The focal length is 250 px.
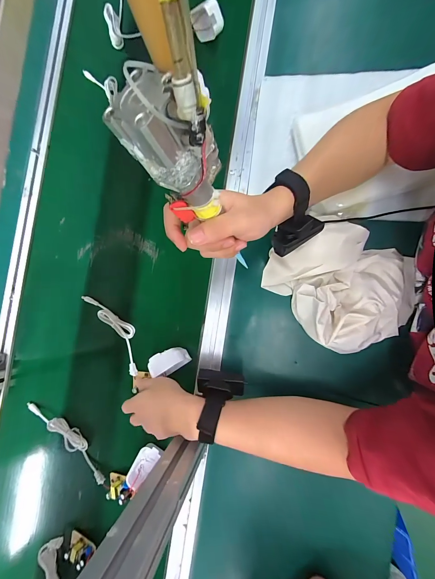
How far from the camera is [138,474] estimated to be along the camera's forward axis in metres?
0.44

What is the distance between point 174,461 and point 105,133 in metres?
0.84

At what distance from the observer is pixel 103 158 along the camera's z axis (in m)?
0.78

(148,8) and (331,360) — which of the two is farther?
(331,360)

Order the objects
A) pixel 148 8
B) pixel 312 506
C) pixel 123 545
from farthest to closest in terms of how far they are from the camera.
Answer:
pixel 312 506
pixel 123 545
pixel 148 8

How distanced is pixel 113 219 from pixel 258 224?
0.35 metres

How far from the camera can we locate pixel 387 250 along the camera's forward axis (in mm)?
391

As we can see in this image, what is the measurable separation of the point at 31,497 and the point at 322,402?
1.958ft

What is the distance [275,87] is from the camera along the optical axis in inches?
17.31

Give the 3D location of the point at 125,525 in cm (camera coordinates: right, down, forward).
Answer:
(-8.0, 20.5, 21.3)

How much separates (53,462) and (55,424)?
0.389 ft

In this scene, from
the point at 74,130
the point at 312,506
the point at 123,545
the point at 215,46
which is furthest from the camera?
the point at 74,130

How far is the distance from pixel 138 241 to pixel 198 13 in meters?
0.43

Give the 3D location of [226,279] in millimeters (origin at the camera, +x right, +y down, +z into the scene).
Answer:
(15, -18, 441)

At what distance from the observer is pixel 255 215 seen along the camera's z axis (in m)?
0.25

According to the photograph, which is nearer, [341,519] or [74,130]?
[341,519]

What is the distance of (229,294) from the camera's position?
1.441 feet

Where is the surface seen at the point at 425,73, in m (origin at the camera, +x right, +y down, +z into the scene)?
(0.319, -0.331, 0.375)

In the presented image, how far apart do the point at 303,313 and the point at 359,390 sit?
153 millimetres

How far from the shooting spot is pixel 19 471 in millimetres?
504

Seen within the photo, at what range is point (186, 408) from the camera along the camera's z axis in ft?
1.08

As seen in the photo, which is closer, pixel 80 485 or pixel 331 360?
pixel 331 360

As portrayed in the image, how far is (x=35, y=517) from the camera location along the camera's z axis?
468 millimetres
